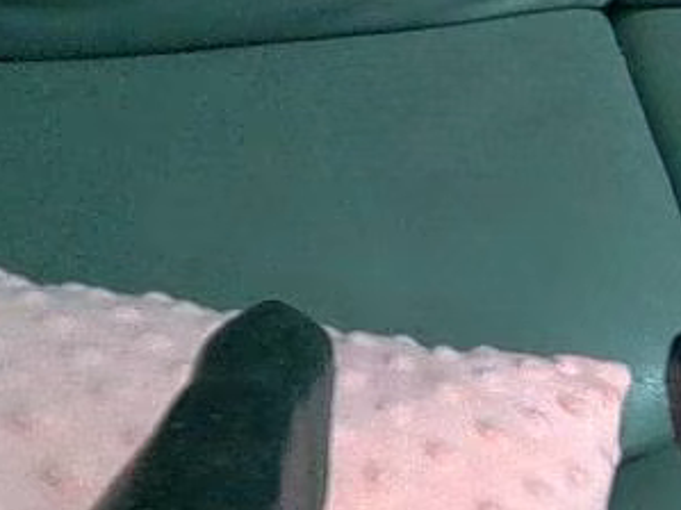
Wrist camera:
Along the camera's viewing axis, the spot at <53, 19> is 485 millimetres out.
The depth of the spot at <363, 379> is 219 millimetres.
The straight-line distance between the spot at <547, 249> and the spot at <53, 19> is 279 millimetres.
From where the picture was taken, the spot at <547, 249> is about 376 millimetres away.
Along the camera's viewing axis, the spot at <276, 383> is 80 millimetres out.
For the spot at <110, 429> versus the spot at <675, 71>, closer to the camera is the spot at <110, 429>.
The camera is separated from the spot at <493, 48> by 472 millimetres.
